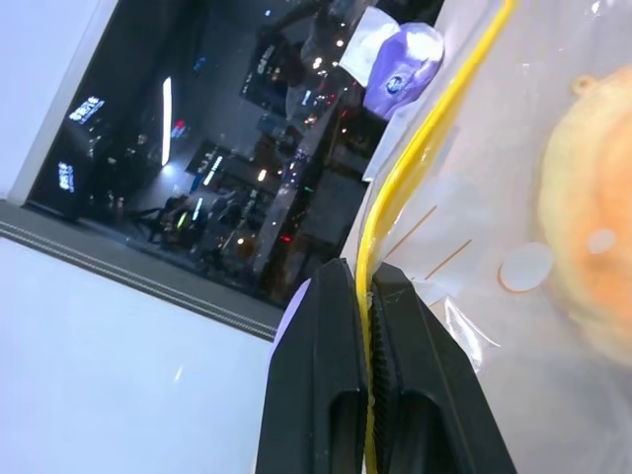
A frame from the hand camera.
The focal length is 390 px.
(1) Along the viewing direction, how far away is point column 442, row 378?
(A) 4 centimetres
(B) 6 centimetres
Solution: (B) 6 centimetres
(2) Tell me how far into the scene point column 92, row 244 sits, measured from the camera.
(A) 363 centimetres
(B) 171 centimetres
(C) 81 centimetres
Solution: (C) 81 centimetres
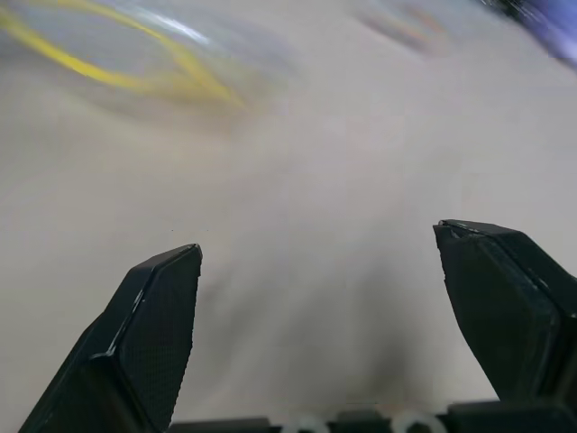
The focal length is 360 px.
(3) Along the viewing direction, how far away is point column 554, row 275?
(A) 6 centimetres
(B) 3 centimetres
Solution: (A) 6 centimetres
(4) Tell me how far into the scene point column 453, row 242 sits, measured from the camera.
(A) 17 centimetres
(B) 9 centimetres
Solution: (B) 9 centimetres
